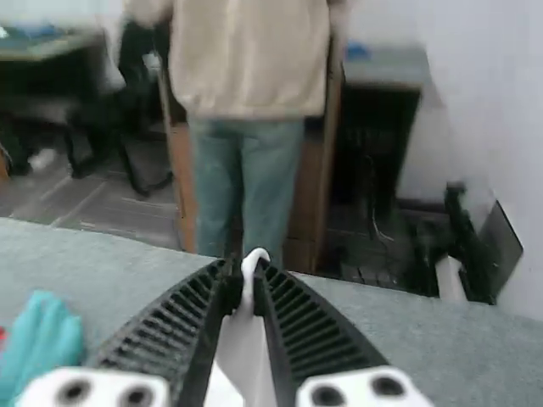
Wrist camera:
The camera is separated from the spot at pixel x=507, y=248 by 1141 mm.
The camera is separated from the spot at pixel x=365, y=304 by 514 mm.
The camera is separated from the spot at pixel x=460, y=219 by 1437 mm.
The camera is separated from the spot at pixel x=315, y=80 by 920 mm.
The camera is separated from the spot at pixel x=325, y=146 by 1146 mm.
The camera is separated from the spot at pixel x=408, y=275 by 1502 mm.
